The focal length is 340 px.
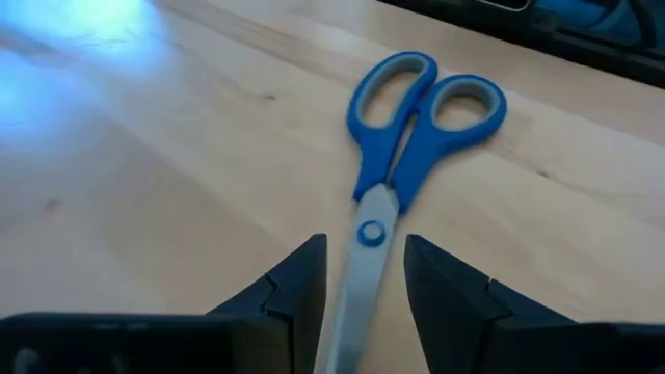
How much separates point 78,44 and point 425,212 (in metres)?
0.272

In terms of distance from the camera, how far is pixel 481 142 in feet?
0.544

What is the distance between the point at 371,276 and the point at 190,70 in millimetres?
177

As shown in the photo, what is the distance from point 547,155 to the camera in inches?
6.28

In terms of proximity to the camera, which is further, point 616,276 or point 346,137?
point 346,137

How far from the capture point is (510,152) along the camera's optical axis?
162mm

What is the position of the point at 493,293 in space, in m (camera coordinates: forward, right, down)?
(0.067, 0.031, 0.021)

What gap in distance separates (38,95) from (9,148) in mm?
44

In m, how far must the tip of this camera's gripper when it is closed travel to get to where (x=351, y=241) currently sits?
0.030

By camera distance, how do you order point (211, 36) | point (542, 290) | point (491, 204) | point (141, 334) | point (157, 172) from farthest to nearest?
point (211, 36)
point (157, 172)
point (491, 204)
point (542, 290)
point (141, 334)

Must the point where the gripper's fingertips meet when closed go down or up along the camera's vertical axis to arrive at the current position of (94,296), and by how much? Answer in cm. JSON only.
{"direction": "down", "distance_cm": 2.5}

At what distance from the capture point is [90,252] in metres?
0.149

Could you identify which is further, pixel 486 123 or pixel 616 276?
pixel 486 123

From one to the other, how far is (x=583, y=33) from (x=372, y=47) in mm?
123

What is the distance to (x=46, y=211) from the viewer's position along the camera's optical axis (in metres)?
0.164

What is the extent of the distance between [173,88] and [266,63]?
2.35 inches

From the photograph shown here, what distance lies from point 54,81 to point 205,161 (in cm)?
14.0

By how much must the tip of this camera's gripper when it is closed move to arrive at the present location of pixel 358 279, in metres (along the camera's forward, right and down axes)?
(0.020, -0.001, 0.016)

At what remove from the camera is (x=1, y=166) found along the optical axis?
18.2 centimetres

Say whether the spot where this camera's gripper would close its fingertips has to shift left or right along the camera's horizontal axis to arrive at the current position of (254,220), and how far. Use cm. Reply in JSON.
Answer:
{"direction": "left", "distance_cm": 4.7}

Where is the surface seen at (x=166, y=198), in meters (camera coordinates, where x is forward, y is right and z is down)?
(0.162, -0.082, 0.004)

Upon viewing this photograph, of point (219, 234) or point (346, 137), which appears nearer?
point (219, 234)

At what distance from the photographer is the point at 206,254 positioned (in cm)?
14.5

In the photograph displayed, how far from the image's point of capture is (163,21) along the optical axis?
25.1 cm

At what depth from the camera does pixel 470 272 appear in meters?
0.077

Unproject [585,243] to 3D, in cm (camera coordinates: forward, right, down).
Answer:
(13.5, 10.1, 2.2)

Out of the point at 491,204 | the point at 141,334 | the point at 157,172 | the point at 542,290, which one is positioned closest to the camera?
the point at 141,334
